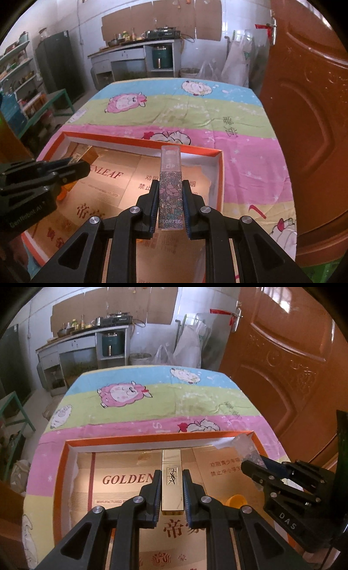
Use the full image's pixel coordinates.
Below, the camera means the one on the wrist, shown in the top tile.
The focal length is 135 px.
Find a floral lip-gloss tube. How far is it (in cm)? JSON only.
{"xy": [170, 187], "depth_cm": 10.9}
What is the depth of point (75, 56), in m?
1.606
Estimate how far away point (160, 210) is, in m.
0.098
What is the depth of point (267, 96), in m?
0.604
